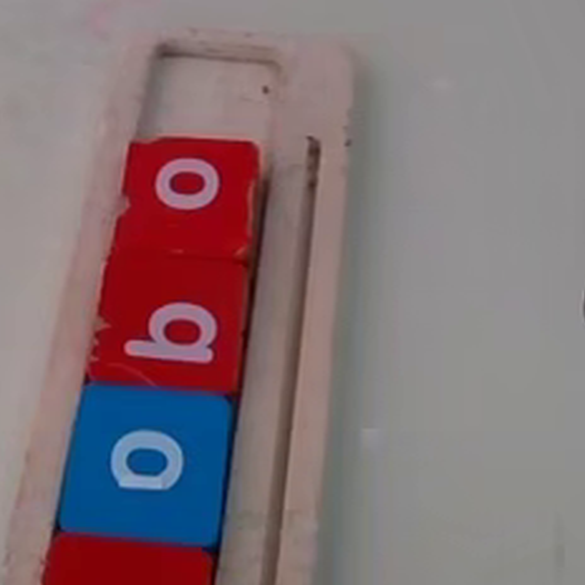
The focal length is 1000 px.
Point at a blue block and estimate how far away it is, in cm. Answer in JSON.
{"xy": [147, 462], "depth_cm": 19.6}
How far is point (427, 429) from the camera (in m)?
0.206
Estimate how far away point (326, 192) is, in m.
0.232
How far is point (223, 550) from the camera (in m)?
0.192
